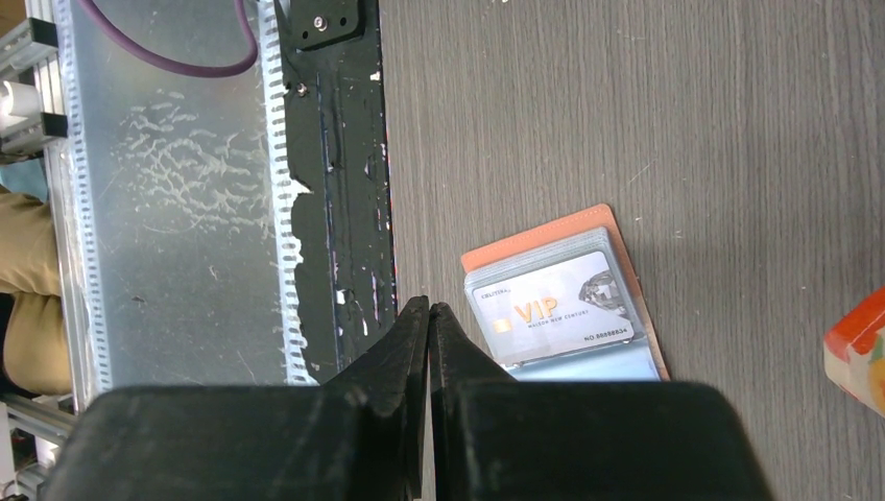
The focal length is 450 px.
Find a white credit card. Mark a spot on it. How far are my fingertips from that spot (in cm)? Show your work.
Where the fingertips would meet: at (428, 311), depth ≈ 14.9 cm
White credit card: at (551, 310), depth ≈ 27.3 cm
Forward = object depth − fingertip depth = 27.3 − 14.9 = 12.4 cm
Right of the fingertips ≈ 7.2 cm
Down from the fingertips ≈ 1.5 cm
Straight-line distance = √(forward² + right² + down²) = √(12.4² + 7.2² + 1.5²) = 14.4 cm
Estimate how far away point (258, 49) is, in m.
0.397
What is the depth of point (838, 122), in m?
0.213
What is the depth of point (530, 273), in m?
0.274
